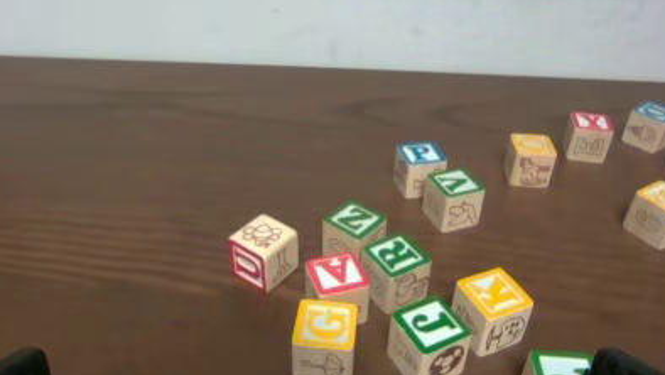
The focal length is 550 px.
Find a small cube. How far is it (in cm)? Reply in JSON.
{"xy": [323, 336], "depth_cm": 26.4}
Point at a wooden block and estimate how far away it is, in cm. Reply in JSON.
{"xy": [429, 330], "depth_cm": 26.9}
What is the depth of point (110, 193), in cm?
41.5
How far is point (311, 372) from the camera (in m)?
0.27
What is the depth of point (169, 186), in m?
0.42
